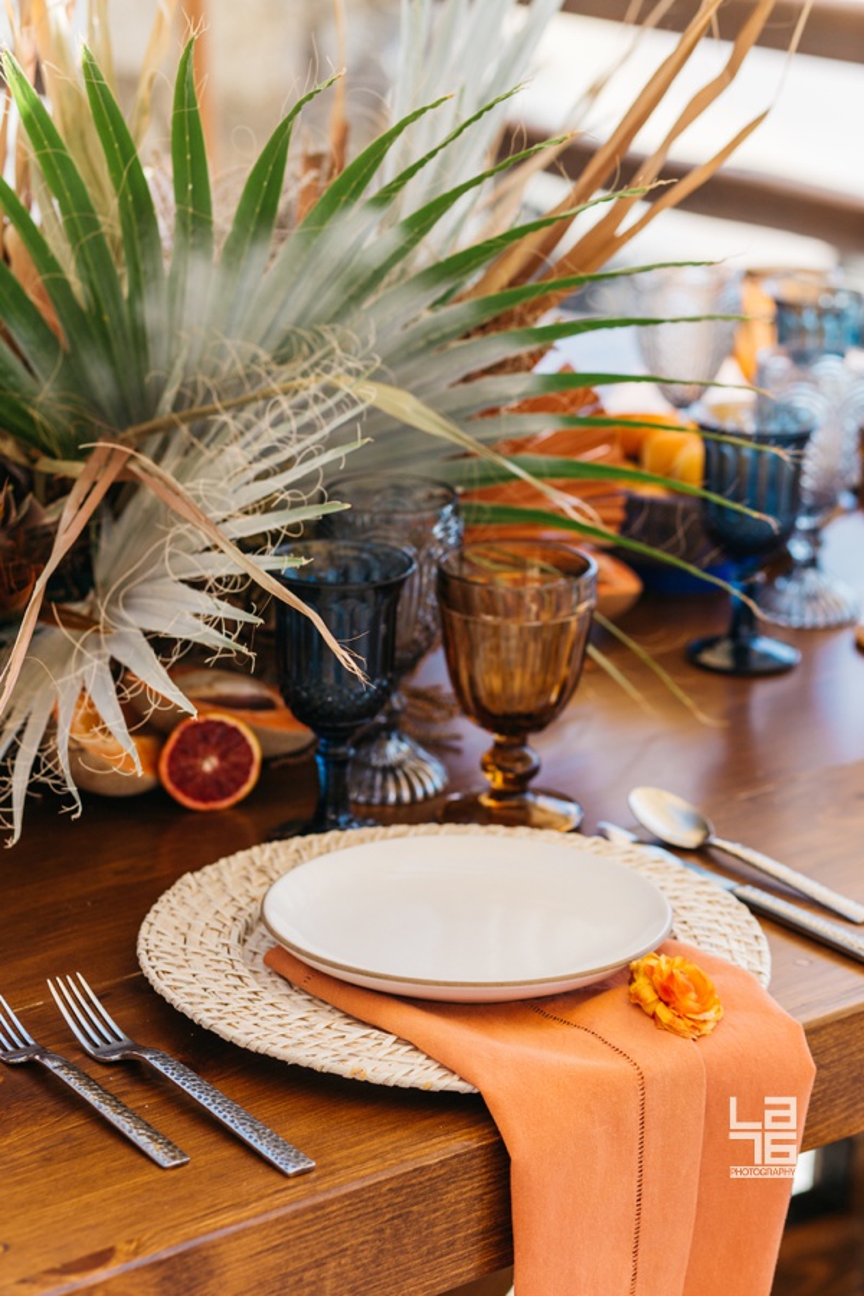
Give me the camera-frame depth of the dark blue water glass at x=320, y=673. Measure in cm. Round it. Roughly 133 centimeters from the viewpoint.
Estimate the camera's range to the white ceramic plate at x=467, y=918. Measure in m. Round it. About 1.23 meters from the camera.
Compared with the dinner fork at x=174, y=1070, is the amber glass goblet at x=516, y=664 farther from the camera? yes
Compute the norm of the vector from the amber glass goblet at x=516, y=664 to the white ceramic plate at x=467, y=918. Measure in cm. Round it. It's about 21 centimeters.
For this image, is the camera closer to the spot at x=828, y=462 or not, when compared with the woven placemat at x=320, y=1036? no
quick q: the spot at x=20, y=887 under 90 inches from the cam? yes
